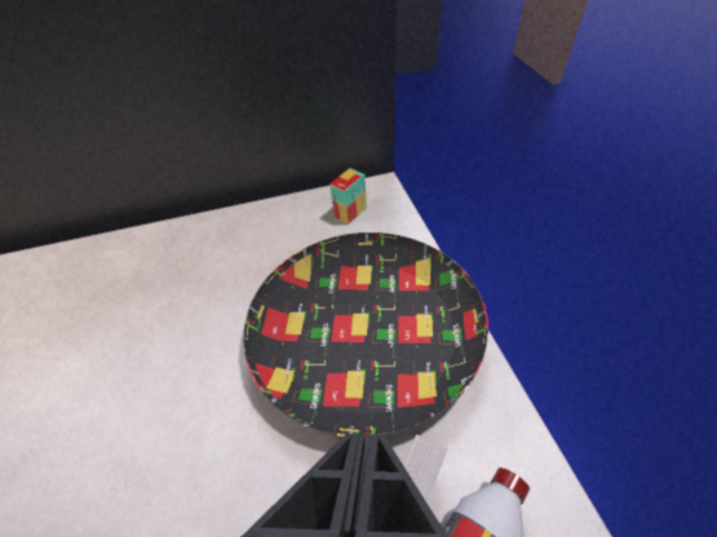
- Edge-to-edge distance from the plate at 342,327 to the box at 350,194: 5.4 cm
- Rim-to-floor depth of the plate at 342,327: 2.9 cm
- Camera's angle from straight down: 42°
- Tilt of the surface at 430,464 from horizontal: 0°
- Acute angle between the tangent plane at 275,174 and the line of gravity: 0°
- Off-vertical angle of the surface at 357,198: 0°
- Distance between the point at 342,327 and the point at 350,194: 19.2 cm
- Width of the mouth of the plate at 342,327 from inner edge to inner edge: 26.0 cm
